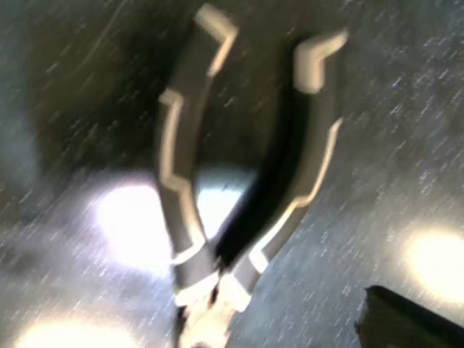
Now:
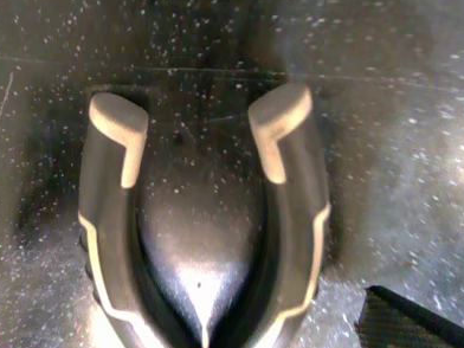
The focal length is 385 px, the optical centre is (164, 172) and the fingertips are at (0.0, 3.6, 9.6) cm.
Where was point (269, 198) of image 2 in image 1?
[296, 117]
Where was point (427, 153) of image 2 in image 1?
[400, 110]
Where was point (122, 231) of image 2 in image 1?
[200, 109]
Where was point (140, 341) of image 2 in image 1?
[186, 209]
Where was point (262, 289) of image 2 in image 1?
[278, 187]
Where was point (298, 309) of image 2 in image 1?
[307, 198]
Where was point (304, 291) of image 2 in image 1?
[315, 181]
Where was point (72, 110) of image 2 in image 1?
[173, 20]
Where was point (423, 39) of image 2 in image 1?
[410, 28]
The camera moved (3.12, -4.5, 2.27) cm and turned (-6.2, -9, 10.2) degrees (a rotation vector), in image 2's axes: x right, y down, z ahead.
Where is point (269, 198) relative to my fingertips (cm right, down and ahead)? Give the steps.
In image 1: (296, 117)
Lens distortion: small
With the camera's turn undone = (296, 117) rotated by (6.2, 9, -10.2) degrees = (355, 38)
Disparity in y = 38 - 198 = -160 px
Pixels from centre = 38 - 172 = -134 px
Depth = (focal length * move down - pixels from centre * move ahead) / disparity = (385 * (-4.5) - (-134) * 2.27) / (-160) = (-1732.5 - (-304.18)) / (-160) = -1428.32 / (-160) = 8.9 cm
Right of the camera = (x - centre x) * depth / focal length = (269 - 164) * 8.9 / 385 = 2.4 cm
Down from the camera = (y - centre y) * depth / focal length = (198 - 172) * 8.9 / 385 = 0.6 cm
From the fingertips = (right, down, depth) - fingertips = (2.4, 0.6, 8.9) - (0.0, 3.6, 9.6) = (2.4, -3.0, -0.7) cm
Would the fingertips close on that exact spot? no
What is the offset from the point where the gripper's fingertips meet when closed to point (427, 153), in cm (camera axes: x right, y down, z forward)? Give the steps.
In image 1: (400, 110)
Lens distortion: small
With the camera's turn undone = (400, 110) rotated by (6.2, 9, -10.2) degrees = (481, 3)
Disparity in y = 3 - 153 = -150 px
Pixels from centre = 3 - 172 = -169 px
Depth = (focal length * move down - pixels from centre * move ahead) / disparity = (385 * (-4.5) - (-169) * 2.27) / (-150) = (-1732.5 - (-383.63)) / (-150) = -1348.87 / (-150) = 9.0 cm
Right of the camera = (x - centre x) * depth / focal length = (427 - 164) * 9.0 / 385 = 6.1 cm
Down from the camera = (y - centre y) * depth / focal length = (153 - 172) * 9.0 / 385 = -0.4 cm
From the fingertips = (right, down, depth) - fingertips = (6.1, -0.4, 9.0) - (0.0, 3.6, 9.6) = (6.1, -4.0, -0.6) cm
Would the fingertips close on that exact spot? no
